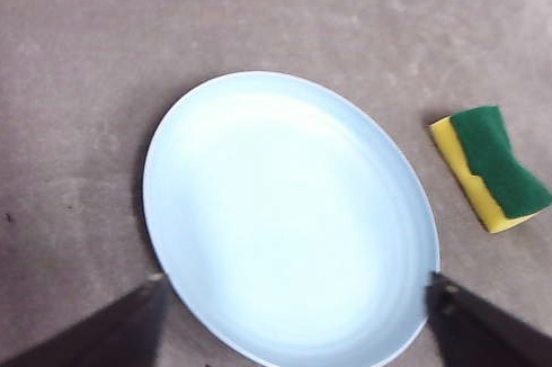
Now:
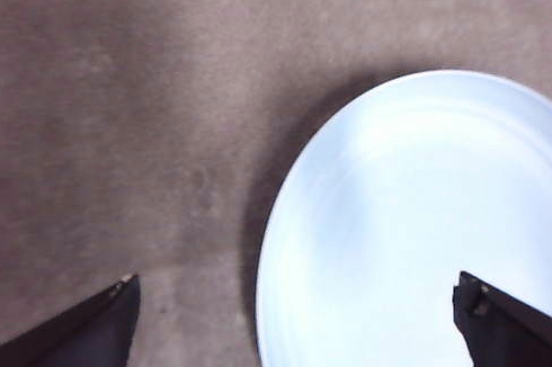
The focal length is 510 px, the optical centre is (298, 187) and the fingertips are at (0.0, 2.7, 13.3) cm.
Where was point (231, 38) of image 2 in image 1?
[127, 49]
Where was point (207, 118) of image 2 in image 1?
[109, 91]
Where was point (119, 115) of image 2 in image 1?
[45, 81]
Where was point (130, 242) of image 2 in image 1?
[46, 158]
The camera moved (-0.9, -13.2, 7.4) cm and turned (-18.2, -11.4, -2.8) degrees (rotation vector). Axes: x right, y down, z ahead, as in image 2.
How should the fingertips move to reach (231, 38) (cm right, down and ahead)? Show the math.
Match in image 1: (127, 49)
Lens distortion: small
Corrected for the turn = (127, 49) rotated by (18.2, 11.4, 2.8) degrees = (230, -144)
Shift in y = -144 - 38 = -182 px
Pixels from centre = -144 - 187 = -331 px
Depth = (focal length * move down - pixels from centre * move ahead) / shift = (510 * (-13.2) - (-331) * 7.4) / (-182) = (-6732 - (-2449.4)) / (-182) = -4282.6 / (-182) = 23.5 cm
Right of the camera = (x - centre x) * depth / focal length = (231 - 298) * 23.5 / 510 = -3.1 cm
Down from the camera = (y - centre y) * depth / focal length = (38 - 187) * 23.5 / 510 = -6.9 cm
From the fingertips = (right, down, depth) - fingertips = (-3.1, -6.9, 23.5) - (0.0, 2.7, 13.3) = (-3.1, -9.6, 10.2) cm
Between the fingers? no
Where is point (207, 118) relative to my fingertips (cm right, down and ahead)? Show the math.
Match in image 1: (109, 91)
Lens distortion: small
Corrected for the turn = (109, 91) rotated by (18.2, 11.4, 2.8) degrees = (212, -91)
Shift in y = -91 - 118 = -209 px
Pixels from centre = -91 - 187 = -278 px
Depth = (focal length * move down - pixels from centre * move ahead) / shift = (510 * (-13.2) - (-278) * 7.4) / (-209) = (-6732 - (-2057.2)) / (-209) = -4674.8 / (-209) = 22.4 cm
Right of the camera = (x - centre x) * depth / focal length = (207 - 298) * 22.4 / 510 = -4.0 cm
Down from the camera = (y - centre y) * depth / focal length = (118 - 187) * 22.4 / 510 = -3.0 cm
From the fingertips = (right, down, depth) - fingertips = (-4.0, -3.0, 22.4) - (0.0, 2.7, 13.3) = (-4.0, -5.7, 9.1) cm
Between the fingers? no
